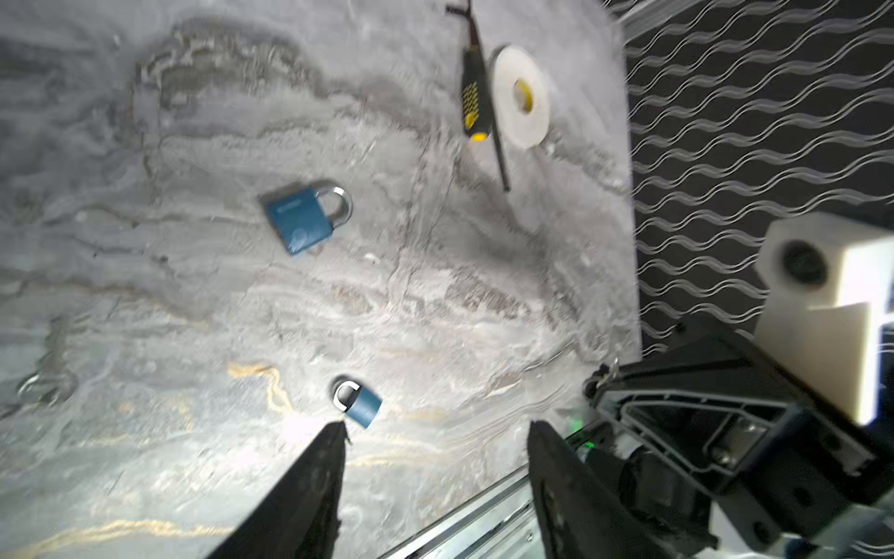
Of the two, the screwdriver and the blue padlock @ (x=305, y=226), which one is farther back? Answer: screwdriver
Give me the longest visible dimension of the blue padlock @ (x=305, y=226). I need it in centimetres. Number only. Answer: 6.5
